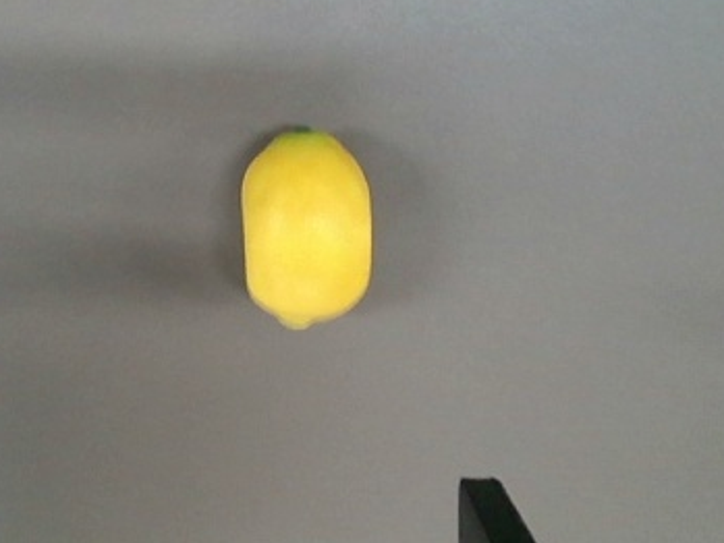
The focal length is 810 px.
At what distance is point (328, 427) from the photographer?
16.85 inches

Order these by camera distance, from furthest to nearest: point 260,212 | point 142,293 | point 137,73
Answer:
point 142,293, point 137,73, point 260,212

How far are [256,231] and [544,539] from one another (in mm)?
241

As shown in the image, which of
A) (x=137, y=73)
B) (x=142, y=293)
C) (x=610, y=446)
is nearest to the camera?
(x=137, y=73)

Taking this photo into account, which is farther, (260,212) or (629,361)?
(629,361)

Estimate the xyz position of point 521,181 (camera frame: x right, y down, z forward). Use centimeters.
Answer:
(7.4, -4.3, 38.7)

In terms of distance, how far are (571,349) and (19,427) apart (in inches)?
11.48

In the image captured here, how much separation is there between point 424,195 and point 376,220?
0.084 ft

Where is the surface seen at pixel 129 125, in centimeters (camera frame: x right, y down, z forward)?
(-11.1, -7.0, 37.1)

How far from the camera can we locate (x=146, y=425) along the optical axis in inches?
16.74

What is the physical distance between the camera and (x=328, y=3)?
356mm

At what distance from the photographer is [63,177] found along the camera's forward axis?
1.241ft

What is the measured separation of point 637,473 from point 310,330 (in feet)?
0.610

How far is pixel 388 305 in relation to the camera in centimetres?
40.6

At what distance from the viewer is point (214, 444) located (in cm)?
43.0

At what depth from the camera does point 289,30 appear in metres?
0.359

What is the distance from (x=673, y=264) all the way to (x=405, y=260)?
12.7 cm

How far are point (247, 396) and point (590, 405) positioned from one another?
0.571 feet

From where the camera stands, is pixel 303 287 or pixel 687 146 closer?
pixel 303 287

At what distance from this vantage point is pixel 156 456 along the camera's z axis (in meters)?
0.432

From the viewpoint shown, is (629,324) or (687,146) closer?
(687,146)

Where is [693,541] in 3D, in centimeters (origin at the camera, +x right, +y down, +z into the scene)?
(17.3, 14.1, 45.5)

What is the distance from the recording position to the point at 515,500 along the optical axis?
44.5cm
